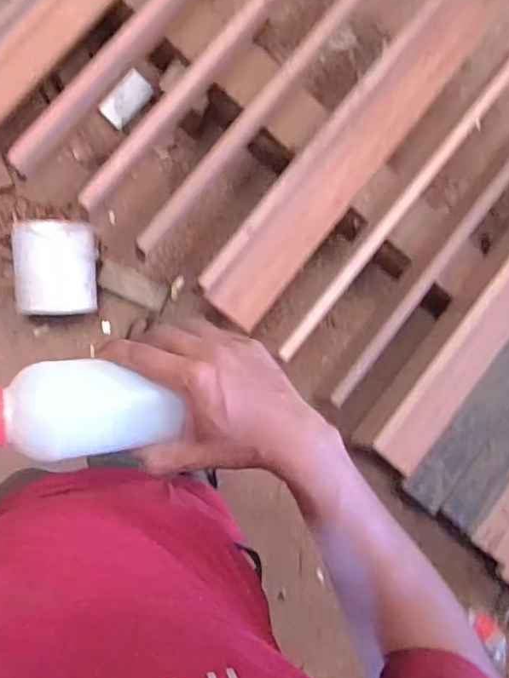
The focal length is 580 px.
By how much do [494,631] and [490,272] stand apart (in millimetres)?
1100

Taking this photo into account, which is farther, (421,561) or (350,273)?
(350,273)

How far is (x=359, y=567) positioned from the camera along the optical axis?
39.6 cm

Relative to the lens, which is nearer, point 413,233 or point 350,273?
point 350,273

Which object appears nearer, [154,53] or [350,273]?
[350,273]

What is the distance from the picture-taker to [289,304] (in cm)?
160.9

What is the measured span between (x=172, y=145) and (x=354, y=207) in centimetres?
50.2

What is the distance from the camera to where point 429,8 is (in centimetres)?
137.2

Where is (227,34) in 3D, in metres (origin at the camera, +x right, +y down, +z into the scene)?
(-0.061, -0.649, 1.275)

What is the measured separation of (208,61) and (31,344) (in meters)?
0.786

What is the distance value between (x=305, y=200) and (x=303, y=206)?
0.014 m

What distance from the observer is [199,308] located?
1517 mm

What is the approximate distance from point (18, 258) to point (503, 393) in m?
1.211

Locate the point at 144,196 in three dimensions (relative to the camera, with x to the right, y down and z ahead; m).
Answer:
(-0.291, -0.371, 1.532)

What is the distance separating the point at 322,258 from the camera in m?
1.622

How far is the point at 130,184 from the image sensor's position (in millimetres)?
1510

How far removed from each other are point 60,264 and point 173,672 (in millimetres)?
1174

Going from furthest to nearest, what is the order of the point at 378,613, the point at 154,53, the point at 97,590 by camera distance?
the point at 154,53, the point at 378,613, the point at 97,590

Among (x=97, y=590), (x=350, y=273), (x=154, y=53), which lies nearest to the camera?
(x=97, y=590)

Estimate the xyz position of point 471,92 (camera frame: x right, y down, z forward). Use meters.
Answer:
(0.611, -0.693, 1.710)

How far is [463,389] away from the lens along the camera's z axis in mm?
1441

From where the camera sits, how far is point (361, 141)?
1.397m

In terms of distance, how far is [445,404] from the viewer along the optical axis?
1.410 meters
